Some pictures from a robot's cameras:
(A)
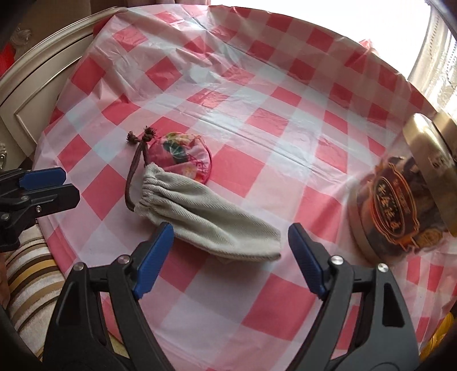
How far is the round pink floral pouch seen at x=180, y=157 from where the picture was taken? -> approx. 172 mm
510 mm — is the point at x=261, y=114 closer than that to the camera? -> yes
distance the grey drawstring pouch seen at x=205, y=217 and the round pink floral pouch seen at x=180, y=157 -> approx. 67 mm
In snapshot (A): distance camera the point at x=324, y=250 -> approx. 80 mm
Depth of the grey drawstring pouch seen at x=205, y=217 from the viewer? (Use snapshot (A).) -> approx. 145 mm
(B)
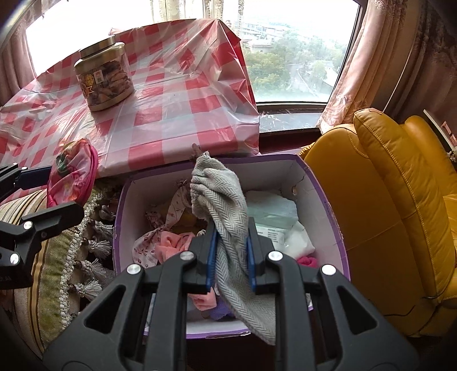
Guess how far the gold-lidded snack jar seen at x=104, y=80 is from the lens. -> approx. 263 mm
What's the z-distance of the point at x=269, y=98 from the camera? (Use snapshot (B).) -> approx. 1248 mm
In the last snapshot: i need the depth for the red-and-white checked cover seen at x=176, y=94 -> approx. 346 mm
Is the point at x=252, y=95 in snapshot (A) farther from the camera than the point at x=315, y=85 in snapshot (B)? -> no
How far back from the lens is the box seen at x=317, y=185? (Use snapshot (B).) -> approx. 263 mm
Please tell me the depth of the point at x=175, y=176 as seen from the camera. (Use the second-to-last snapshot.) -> approx. 150 mm
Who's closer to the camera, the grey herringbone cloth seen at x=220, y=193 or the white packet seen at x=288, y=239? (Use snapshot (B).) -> the grey herringbone cloth
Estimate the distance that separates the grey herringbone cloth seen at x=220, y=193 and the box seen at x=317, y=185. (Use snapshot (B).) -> approx. 208 mm
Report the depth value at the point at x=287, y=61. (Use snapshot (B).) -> approx. 998 mm
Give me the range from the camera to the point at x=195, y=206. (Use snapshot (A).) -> approx. 143 mm
